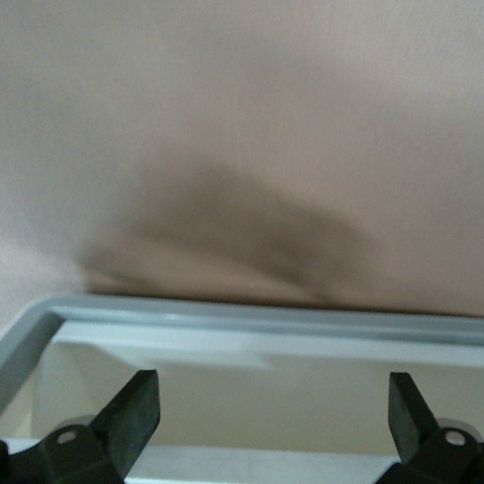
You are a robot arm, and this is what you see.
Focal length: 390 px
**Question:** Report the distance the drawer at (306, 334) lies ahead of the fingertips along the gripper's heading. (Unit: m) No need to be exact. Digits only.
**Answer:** 0.03

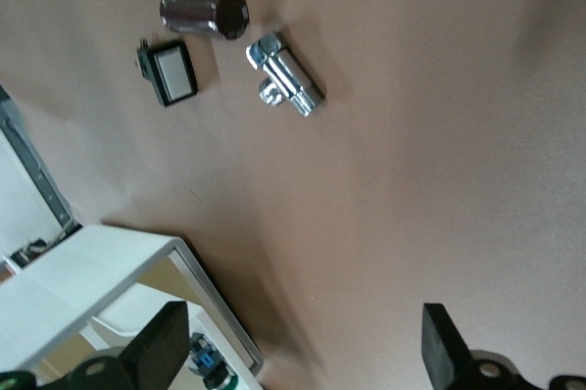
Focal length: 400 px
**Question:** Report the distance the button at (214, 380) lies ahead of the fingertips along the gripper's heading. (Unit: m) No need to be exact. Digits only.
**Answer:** 0.28

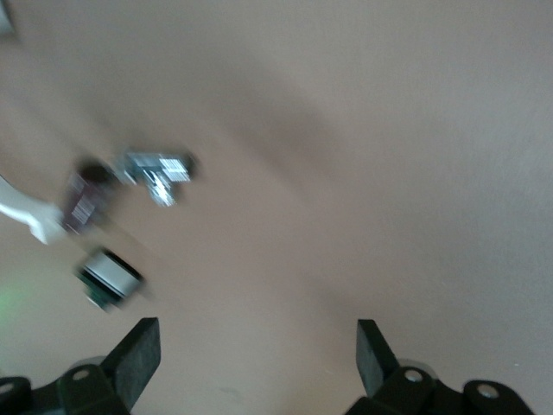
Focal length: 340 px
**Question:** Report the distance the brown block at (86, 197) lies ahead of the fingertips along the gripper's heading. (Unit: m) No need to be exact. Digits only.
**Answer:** 0.10

